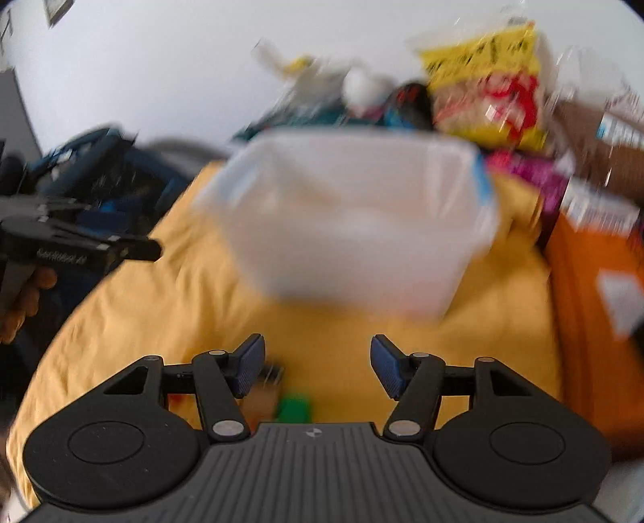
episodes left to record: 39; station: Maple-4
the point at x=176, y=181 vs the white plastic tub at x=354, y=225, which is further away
the point at x=176, y=181
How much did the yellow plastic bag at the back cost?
I can't tell from the photo what the yellow bag cost.
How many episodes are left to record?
There are 39 episodes left to record.
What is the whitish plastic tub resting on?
A yellow cloth
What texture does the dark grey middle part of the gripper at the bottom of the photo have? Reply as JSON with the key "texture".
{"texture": "ridged"}
